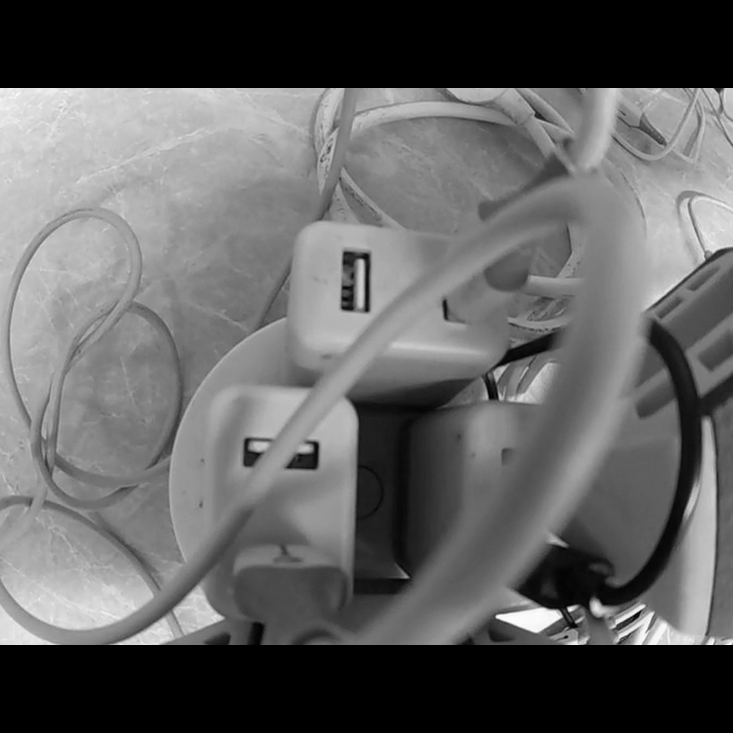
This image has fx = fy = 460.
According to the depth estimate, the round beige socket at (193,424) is 0.097 m from the camera.
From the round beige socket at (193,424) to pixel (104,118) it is 0.154 m.
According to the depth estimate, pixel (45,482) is 0.103 m from the camera.
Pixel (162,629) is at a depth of 0.130 m.
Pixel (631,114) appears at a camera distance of 0.179 m.
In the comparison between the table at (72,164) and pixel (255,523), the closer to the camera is pixel (255,523).
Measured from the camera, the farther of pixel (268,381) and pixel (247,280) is pixel (247,280).
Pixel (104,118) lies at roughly 0.151 m from the camera.
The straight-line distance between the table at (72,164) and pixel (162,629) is 0.189 m.
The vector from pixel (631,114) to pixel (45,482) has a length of 0.297 m.
